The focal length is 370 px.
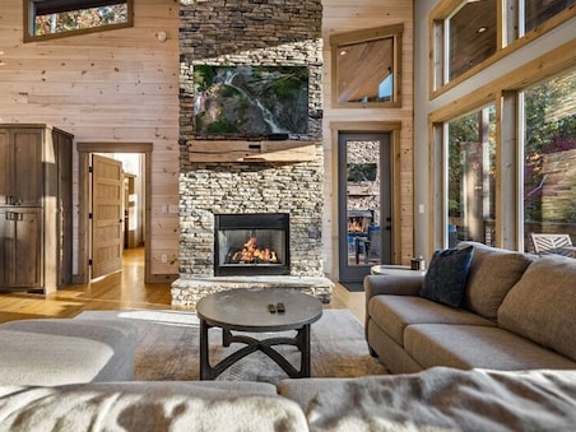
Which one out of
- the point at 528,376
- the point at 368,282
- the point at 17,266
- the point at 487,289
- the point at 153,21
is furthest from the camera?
the point at 153,21

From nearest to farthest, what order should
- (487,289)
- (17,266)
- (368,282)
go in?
(487,289) < (368,282) < (17,266)

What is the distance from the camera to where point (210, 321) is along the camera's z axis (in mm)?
2258

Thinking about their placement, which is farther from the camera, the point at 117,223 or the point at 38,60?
the point at 117,223

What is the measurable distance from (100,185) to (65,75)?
1.73m

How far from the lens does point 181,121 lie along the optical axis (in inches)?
185

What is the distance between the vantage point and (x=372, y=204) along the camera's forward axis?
5992mm

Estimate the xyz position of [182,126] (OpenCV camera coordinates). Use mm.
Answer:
(-1366, -1150, 4709)

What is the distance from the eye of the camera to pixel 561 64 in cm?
316

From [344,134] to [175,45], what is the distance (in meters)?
2.95

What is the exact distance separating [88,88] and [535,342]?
6081mm

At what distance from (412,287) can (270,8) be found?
387 centimetres

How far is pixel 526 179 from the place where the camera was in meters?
3.71

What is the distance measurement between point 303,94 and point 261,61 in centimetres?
69

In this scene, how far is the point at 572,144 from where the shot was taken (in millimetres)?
3212

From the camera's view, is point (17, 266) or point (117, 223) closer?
point (17, 266)

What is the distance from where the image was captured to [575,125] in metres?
3.17

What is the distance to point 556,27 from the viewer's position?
3.20 m

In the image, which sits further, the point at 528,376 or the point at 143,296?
the point at 143,296

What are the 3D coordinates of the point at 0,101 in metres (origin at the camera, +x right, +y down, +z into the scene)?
(-4.37, -1.74, 5.31)

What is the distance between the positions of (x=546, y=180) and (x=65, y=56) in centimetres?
633

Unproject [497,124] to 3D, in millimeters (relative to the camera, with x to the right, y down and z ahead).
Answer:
(2076, -920, 3918)

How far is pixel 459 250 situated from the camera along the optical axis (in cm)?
292
